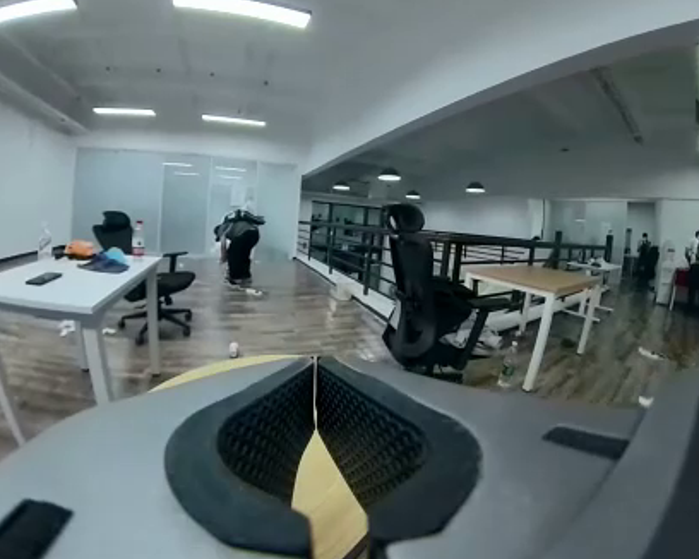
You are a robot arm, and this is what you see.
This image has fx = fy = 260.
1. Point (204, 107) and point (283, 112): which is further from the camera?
point (283, 112)
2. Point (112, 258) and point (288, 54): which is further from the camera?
point (288, 54)
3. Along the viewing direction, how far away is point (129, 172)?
around 4.08 m
